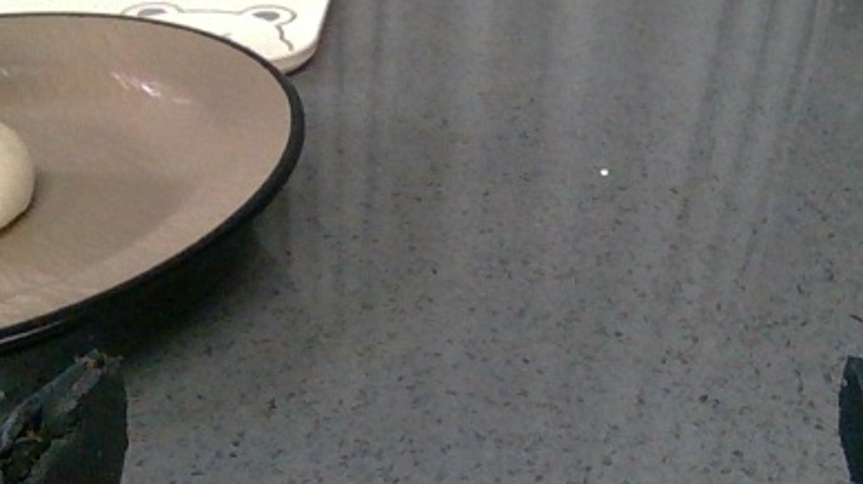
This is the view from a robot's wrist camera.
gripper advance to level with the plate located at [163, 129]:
22.5 cm
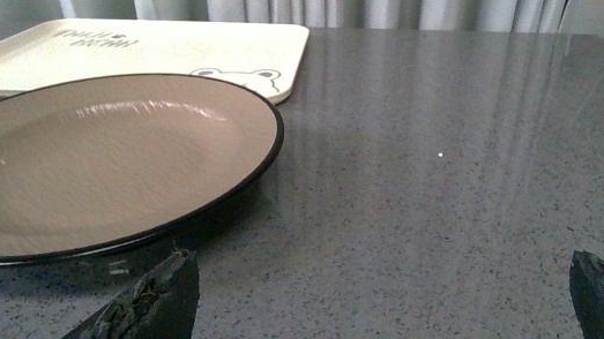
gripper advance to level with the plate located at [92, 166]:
19.6 cm
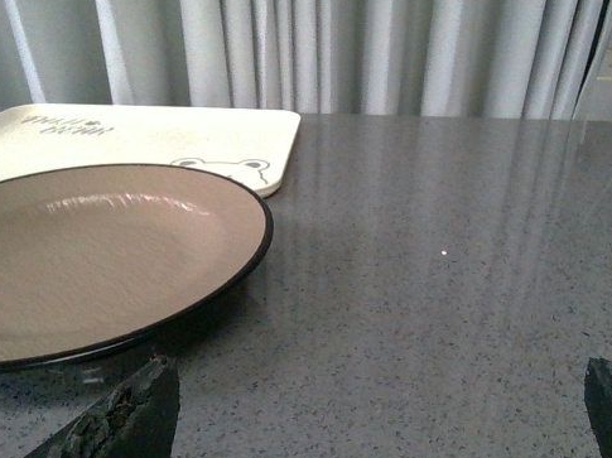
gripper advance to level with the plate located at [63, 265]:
19.7 cm
